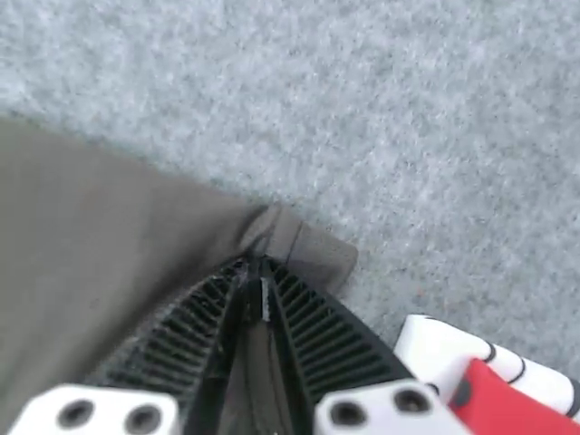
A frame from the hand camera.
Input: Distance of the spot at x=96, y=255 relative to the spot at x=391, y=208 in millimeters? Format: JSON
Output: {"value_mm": 91}
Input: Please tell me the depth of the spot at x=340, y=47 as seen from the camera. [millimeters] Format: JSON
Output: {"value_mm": 126}
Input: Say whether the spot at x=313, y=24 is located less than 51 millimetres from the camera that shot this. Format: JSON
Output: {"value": false}
